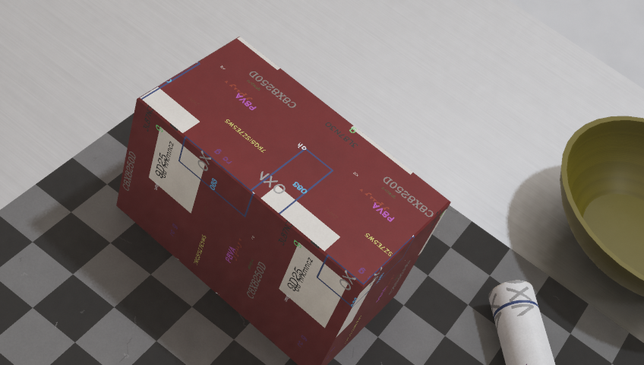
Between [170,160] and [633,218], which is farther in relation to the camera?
[633,218]

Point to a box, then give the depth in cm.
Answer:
(275,200), 38.5 cm

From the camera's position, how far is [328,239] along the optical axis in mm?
380

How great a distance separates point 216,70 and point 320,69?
134 mm

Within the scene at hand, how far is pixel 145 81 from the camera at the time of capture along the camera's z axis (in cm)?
50.7

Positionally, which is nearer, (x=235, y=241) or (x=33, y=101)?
(x=235, y=241)

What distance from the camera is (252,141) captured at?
401 millimetres

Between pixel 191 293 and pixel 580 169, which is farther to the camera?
pixel 580 169

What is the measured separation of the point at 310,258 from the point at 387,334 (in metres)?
0.084

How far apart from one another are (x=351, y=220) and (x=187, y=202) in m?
0.072

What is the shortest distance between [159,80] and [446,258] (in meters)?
0.170

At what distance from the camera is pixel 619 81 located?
0.615 m

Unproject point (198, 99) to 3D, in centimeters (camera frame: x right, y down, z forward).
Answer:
(-5.0, -3.4, 40.8)

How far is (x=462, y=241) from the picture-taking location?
0.496 meters

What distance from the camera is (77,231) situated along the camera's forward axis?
43.9 cm

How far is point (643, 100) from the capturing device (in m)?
0.609

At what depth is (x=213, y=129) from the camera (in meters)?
0.400

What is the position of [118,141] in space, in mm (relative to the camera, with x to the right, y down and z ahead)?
(-97, -20, 477)
